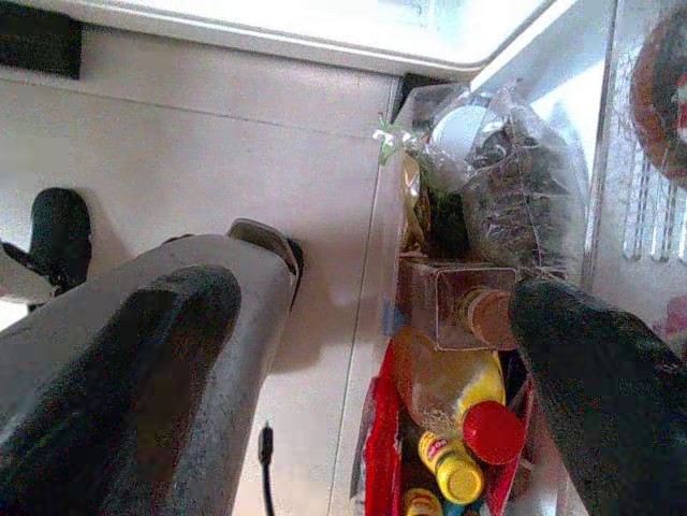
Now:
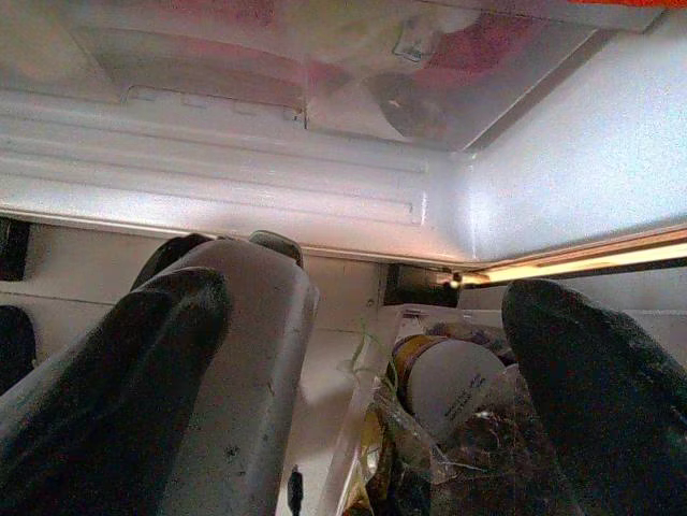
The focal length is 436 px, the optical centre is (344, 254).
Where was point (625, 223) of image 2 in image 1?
out of view
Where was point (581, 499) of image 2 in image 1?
on the gripper
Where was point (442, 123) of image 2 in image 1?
out of view
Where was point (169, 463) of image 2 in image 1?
on the gripper
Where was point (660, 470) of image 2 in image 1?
on the gripper
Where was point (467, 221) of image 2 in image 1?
[473, 22]
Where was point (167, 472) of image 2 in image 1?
on the gripper
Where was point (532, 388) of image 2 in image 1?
on the gripper
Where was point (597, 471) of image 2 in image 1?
on the gripper
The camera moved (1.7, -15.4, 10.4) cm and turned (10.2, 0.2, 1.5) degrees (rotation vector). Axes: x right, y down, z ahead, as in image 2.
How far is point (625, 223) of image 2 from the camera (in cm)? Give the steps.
Same point in image 1: out of view, so can't triangulate
Estimated depth ~ 24.7 cm
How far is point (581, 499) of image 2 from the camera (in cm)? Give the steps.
Same point in image 1: it moves with the camera, so can't triangulate
Estimated depth ~ 7.7 cm
